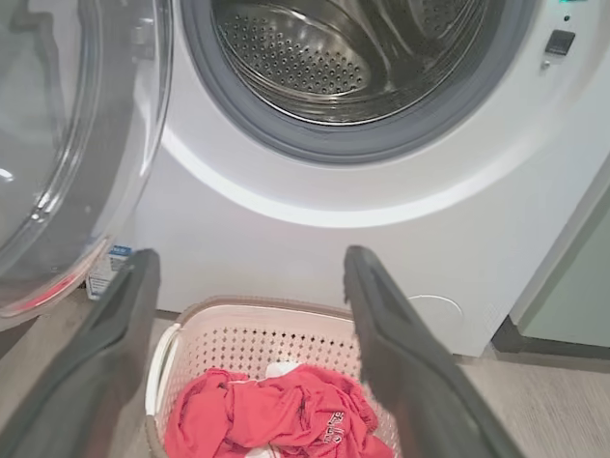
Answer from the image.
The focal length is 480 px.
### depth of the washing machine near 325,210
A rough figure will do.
about 61 centimeters

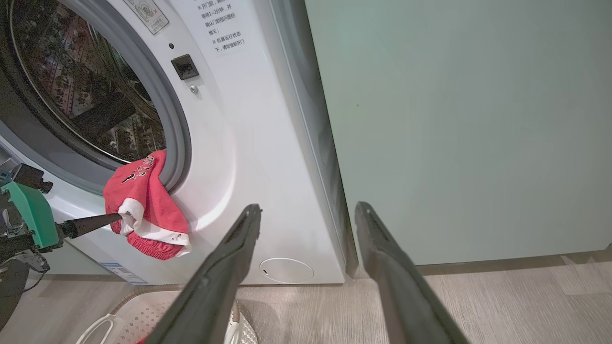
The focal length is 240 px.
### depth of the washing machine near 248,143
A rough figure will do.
about 28 centimeters

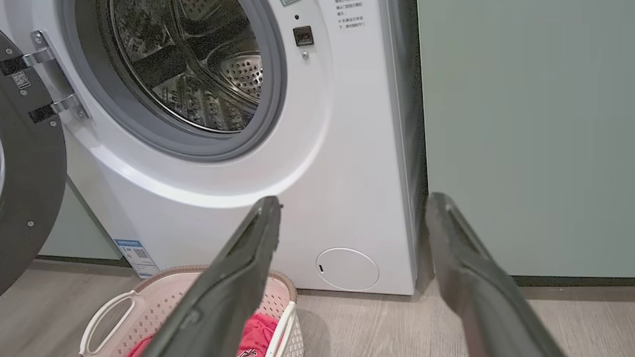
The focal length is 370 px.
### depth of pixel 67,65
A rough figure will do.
about 56 centimeters

